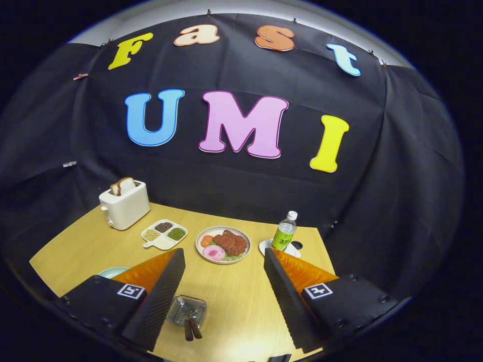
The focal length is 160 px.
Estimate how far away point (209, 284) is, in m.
0.402
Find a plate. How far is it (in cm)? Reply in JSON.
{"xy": [216, 230], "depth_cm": 64.8}
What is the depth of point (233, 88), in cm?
54.5
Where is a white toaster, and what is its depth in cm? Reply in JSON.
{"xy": [124, 207], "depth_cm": 56.0}
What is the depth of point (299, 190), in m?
0.716
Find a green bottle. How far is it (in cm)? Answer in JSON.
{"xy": [285, 232], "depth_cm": 45.8}
